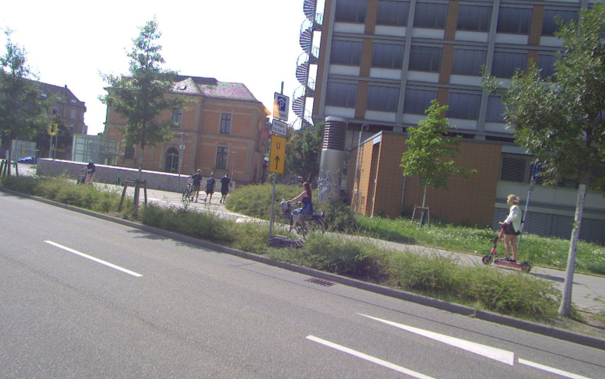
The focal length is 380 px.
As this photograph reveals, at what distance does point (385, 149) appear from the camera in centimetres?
2169

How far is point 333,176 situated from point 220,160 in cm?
3955

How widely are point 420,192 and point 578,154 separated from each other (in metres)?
15.7

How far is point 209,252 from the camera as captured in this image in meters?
8.62

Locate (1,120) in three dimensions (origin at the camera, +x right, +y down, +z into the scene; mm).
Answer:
(-14393, -3151, 17759)

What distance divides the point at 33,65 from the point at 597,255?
25540 mm

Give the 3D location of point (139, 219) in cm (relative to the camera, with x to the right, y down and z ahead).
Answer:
(-479, 84, 1100)

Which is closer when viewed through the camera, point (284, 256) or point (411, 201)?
point (284, 256)

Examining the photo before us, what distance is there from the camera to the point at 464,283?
6669mm

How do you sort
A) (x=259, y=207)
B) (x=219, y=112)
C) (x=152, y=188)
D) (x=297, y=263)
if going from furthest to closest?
(x=219, y=112) > (x=152, y=188) > (x=259, y=207) > (x=297, y=263)

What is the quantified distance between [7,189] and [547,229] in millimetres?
26283

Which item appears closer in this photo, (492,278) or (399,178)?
(492,278)

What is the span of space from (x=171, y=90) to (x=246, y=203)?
6468 millimetres

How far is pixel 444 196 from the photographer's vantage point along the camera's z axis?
69.5 feet

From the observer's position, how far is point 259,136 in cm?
4976

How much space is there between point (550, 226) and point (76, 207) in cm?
2228

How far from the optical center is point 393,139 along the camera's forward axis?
21694mm

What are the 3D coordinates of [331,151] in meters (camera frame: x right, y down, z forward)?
(1.15, -1.42, 15.12)

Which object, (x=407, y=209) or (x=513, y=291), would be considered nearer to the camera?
(x=513, y=291)

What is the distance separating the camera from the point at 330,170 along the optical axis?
15104 mm

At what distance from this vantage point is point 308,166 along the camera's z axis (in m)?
29.4

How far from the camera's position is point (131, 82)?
11.8 metres

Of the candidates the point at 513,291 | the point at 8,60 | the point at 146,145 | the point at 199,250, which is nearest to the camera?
the point at 513,291
